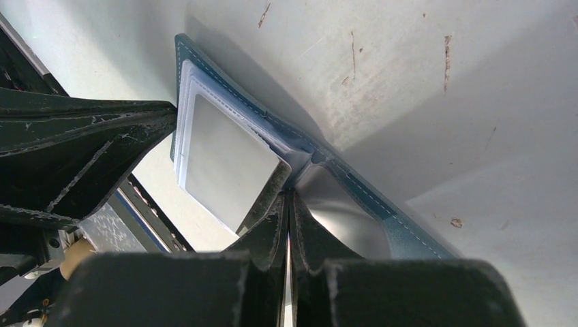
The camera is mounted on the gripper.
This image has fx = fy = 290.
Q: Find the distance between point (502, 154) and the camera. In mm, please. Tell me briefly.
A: Roughly 86 millimeters.
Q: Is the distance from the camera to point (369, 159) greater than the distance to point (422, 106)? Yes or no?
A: yes
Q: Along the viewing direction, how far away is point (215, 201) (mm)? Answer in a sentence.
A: I'd say 177 millimeters.
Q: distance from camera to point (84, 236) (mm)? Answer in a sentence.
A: It's about 711 millimeters away.
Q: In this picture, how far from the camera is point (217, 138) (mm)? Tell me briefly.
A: Somewhere near 146 millimeters.
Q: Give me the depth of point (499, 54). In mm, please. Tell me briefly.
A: Maybe 75 millimeters.
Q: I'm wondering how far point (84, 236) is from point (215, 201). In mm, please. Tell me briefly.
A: About 722 millimeters, straight-line.
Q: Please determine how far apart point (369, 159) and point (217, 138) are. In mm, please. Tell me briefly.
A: ~74 millimeters
